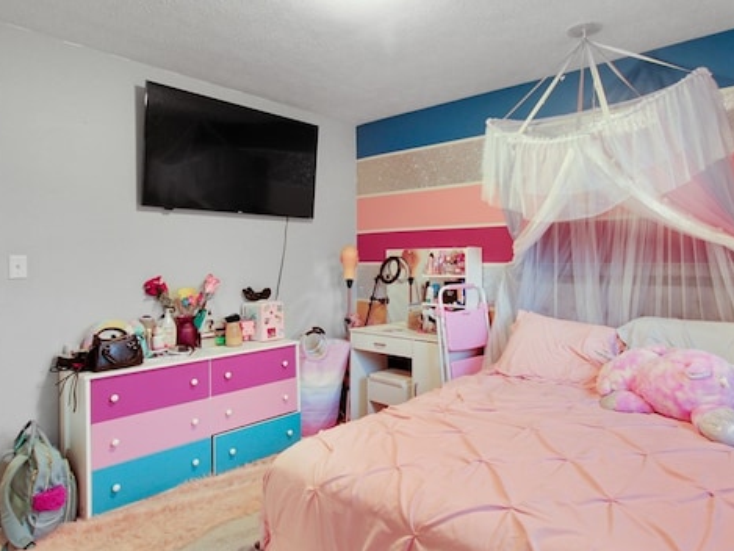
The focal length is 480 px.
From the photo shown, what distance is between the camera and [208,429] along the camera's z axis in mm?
2977

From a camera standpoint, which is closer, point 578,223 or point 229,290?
point 578,223

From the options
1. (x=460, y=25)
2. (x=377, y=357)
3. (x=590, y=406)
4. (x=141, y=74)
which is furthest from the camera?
(x=377, y=357)

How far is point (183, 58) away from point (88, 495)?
2.46 meters

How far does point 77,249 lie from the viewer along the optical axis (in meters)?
2.90

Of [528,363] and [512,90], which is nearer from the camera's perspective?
[528,363]

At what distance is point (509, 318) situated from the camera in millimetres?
3011

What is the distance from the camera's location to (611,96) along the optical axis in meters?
2.81

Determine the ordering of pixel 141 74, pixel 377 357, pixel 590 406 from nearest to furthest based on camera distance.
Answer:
1. pixel 590 406
2. pixel 141 74
3. pixel 377 357

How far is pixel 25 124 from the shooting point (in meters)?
2.74

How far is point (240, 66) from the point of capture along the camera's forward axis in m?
3.12

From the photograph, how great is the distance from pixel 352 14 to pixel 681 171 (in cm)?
170

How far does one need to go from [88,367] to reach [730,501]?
2814 millimetres

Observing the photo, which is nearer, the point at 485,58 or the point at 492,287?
the point at 485,58

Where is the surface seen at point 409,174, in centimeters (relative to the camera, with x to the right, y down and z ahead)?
(36, -81, 392)

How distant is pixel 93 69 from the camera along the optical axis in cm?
296

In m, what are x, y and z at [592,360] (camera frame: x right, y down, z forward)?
(1.18, 0.45, 2.39)

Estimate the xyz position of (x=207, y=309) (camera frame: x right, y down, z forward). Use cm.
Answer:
(-107, 24, 339)

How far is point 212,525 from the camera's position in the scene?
2.45 meters

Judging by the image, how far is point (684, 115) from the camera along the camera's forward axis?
2.02m

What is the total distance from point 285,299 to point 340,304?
0.58m

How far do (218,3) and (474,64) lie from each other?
4.78 feet

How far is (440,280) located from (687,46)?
2.05 metres
